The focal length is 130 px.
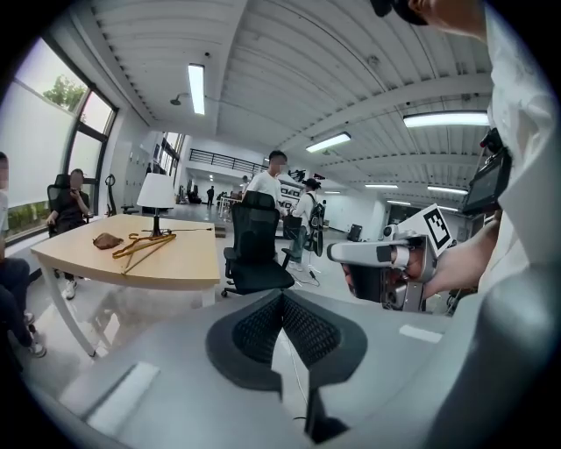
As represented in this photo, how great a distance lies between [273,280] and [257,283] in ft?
0.500

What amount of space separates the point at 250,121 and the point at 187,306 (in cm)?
360.4

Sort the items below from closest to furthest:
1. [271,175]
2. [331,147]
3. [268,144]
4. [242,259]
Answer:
[242,259]
[271,175]
[331,147]
[268,144]

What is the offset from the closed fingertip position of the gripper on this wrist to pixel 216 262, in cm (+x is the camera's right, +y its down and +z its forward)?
(-30.5, 12.4, 44.5)

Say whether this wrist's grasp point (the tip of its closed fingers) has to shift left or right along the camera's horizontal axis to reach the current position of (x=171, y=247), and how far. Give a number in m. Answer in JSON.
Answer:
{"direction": "left", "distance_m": 0.576}

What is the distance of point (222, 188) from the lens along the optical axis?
5859 mm

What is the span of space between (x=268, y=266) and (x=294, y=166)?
156.02 inches

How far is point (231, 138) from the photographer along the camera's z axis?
132.82 inches

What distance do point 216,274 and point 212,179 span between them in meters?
6.739

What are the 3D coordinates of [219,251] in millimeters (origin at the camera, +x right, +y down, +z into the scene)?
(-1217, 541, 2442)

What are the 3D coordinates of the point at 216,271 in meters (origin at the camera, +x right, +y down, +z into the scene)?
(-0.260, 0.193, 0.488)

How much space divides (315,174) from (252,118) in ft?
10.462

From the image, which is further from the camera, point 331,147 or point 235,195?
point 235,195

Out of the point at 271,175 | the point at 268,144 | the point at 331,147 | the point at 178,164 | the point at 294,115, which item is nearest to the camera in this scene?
the point at 271,175

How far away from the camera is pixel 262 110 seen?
2179 millimetres

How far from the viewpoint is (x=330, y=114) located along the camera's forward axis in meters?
1.934

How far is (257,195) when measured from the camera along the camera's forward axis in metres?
1.327

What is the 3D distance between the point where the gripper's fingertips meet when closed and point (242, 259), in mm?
1261

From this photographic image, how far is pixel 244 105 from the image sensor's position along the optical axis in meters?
2.041

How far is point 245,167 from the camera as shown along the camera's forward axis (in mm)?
5705

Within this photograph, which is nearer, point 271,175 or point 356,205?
point 271,175

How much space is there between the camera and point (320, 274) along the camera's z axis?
245.1cm

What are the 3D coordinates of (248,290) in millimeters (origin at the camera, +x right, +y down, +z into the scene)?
(-238, 486, 886)

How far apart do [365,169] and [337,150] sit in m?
1.429

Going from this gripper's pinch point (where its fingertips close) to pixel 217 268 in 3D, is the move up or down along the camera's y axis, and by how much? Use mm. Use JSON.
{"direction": "down", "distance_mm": 135}

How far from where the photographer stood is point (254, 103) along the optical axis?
1950 millimetres

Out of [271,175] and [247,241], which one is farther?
[271,175]
